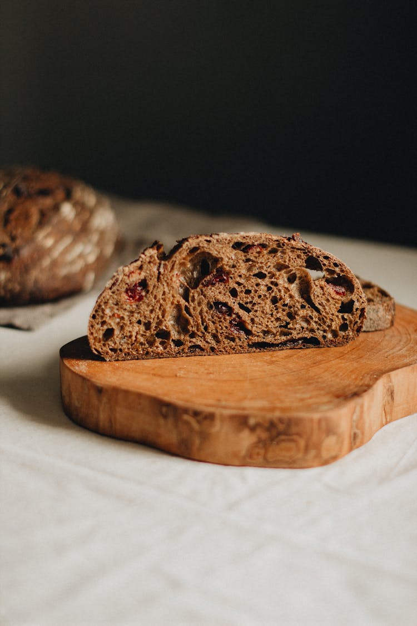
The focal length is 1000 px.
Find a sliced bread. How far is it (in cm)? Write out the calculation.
Position in the image: (377, 306)
Endpoints: (370, 280), (382, 330)
Size in the image = √((382 − 370)² + (330 − 280)²) = 51 px
Real size ≈ 3.2 cm
Depth = focal length × real size / size in the image = 1000 × 3.2 / 51 = 62.7 cm
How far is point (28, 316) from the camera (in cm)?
74.4
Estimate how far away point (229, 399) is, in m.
0.522
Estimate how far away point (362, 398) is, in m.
0.526
